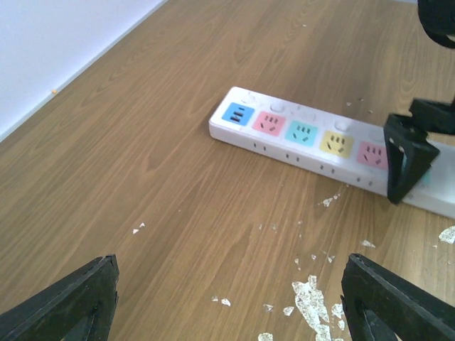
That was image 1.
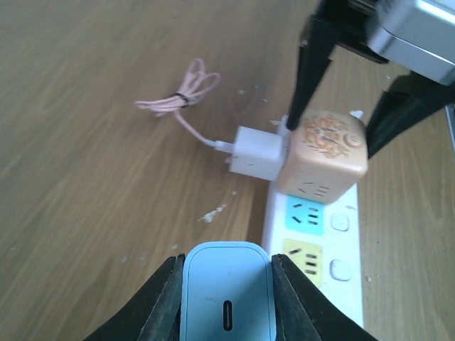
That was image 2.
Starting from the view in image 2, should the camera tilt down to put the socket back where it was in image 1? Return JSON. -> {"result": "yes"}
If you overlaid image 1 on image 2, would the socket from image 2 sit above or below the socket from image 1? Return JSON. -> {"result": "below"}
